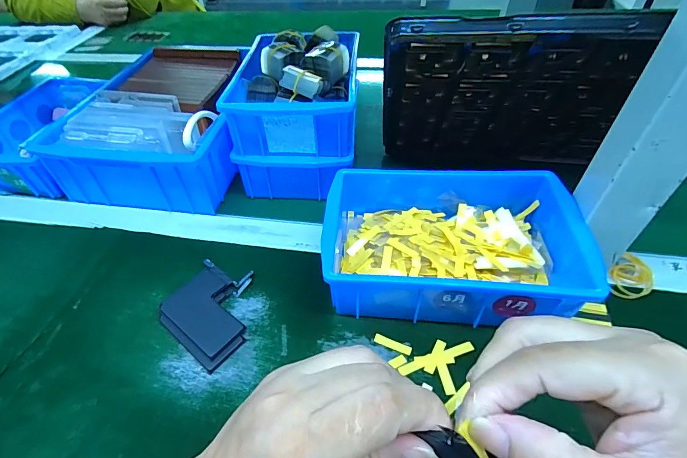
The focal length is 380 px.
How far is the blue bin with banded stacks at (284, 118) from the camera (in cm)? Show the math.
Endpoints: (216, 102), (356, 101)
Actual size ≈ 15.8 cm
Size in pixels = sqrt((356 - 216)^2 + (102 - 101)^2) = 140 px
Distance = focal length * actual size / size in pixels = 380 * 15.8 / 140 = 42.9 cm
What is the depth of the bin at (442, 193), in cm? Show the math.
Endpoints: (320, 247), (600, 251)
Actual size ≈ 25.1 cm
Size in pixels = sqrt((600 - 320)^2 + (251 - 247)^2) = 280 px
Distance = focal length * actual size / size in pixels = 380 * 25.1 / 280 = 34.1 cm
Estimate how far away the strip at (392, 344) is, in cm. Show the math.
Endpoints: (374, 337), (411, 352)
Actual size ≈ 3.2 cm
Size in pixels = sqrt((411 - 374)^2 + (352 - 337)^2) = 40 px
Distance = focal length * actual size / size in pixels = 380 * 3.2 / 40 = 30.4 cm
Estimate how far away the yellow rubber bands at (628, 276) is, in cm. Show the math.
Endpoints: (631, 253), (631, 299)
Actual size ≈ 4.0 cm
Size in pixels = 299 - 253 = 46 px
Distance = focal length * actual size / size in pixels = 380 * 4.0 / 46 = 33.0 cm
